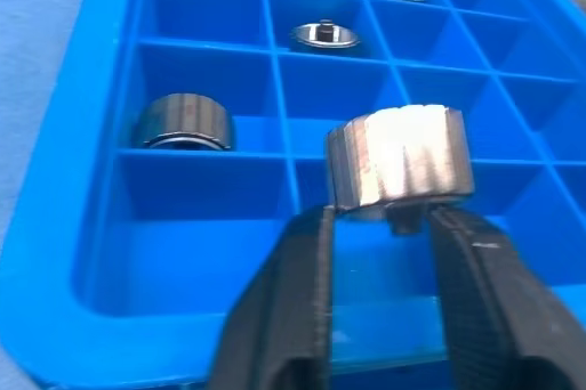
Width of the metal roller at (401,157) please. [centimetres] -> 3.2 centimetres
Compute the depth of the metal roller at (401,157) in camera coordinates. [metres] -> 0.096 metres
